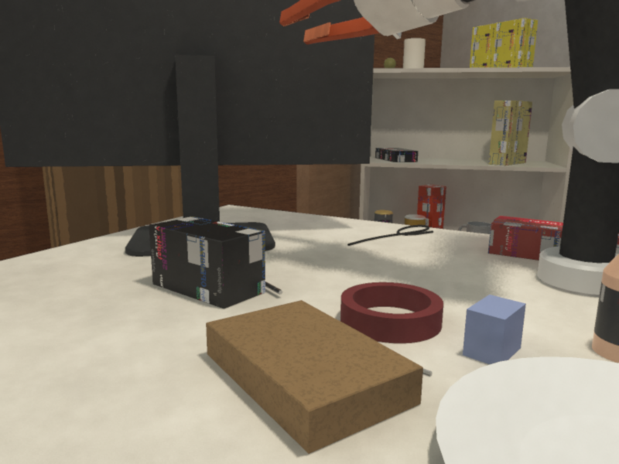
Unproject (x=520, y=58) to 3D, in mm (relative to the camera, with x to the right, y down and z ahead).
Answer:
(662, -545, 1555)

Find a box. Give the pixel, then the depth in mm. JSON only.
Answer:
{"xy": [313, 371], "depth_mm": 333}

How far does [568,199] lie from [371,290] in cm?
27.1

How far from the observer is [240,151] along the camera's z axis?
77.5 cm

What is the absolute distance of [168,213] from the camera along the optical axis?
261.3 cm

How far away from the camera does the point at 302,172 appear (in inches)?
62.84

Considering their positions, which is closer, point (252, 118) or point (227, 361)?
point (227, 361)

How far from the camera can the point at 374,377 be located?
0.327m

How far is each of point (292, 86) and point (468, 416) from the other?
1.921ft

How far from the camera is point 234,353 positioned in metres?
0.369

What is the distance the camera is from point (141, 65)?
0.721 m

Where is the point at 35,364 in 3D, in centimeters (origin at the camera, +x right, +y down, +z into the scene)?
(-22.1, 10.7, 39.9)

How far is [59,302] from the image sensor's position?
530mm

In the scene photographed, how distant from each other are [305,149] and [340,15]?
0.686 ft

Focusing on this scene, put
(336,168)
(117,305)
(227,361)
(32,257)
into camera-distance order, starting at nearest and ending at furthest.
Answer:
(227,361)
(117,305)
(32,257)
(336,168)

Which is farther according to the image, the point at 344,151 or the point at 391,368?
the point at 344,151

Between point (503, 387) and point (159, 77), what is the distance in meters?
0.622

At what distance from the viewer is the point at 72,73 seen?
2.316 feet
